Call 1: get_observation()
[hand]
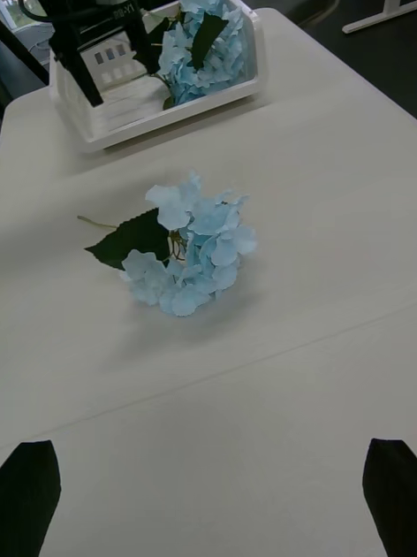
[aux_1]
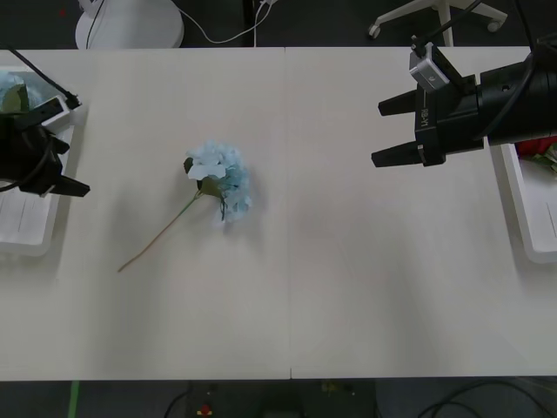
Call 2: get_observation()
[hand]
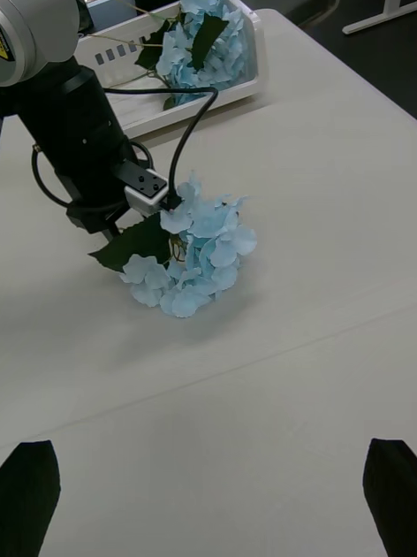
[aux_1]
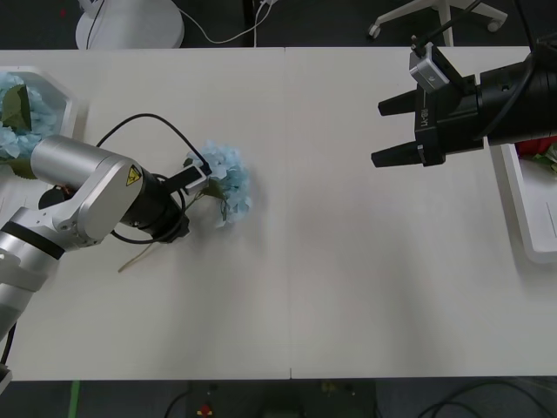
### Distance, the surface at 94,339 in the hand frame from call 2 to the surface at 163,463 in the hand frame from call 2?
Approx. 16.7 cm

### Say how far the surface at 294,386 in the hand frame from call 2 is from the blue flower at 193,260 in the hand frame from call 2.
Approx. 16.1 cm

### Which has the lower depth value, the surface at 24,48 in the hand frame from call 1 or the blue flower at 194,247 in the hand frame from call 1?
The blue flower at 194,247 in the hand frame from call 1

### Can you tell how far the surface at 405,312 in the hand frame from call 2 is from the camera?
Approx. 35.7 cm

